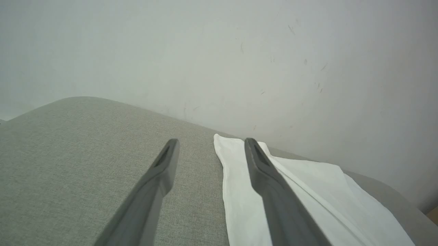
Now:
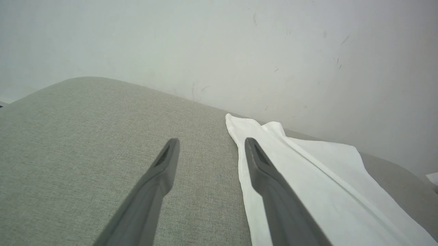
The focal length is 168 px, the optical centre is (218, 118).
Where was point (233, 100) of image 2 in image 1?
[223, 120]
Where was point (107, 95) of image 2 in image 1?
[100, 115]
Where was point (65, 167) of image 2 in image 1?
[56, 186]
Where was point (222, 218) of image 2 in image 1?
[204, 236]
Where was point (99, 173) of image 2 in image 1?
[89, 192]
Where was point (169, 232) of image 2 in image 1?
out of view
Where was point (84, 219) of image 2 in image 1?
[72, 237]
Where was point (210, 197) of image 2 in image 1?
[194, 216]
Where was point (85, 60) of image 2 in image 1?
[80, 79]
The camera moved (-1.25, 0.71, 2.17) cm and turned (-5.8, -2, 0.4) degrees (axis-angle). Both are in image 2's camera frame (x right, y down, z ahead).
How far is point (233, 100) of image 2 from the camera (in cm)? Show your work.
In image 1: (223, 120)
Lens distortion: small
Corrected for the turn = (223, 120) rotated by (5.8, 2, -0.4) degrees = (229, 103)
Parallax in x = 229 − 233 = -4 px, too small to triangulate
Depth ≈ 58.4 cm
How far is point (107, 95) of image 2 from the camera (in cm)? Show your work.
In image 1: (100, 115)
Lens distortion: small
Corrected for the turn = (100, 115) rotated by (5.8, 2, -0.4) degrees = (108, 99)
Parallax in y = 99 − 95 = 4 px, too small to triangulate
Depth ≈ 34.4 cm
